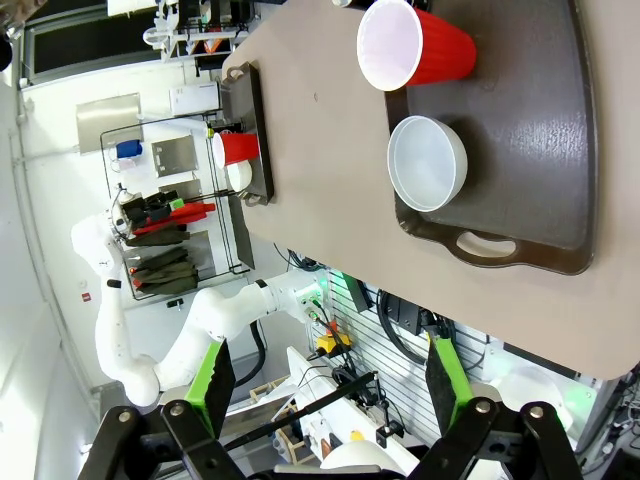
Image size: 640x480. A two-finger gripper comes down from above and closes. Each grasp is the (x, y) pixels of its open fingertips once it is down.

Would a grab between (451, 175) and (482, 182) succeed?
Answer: Yes

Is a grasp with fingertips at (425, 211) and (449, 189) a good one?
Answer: No

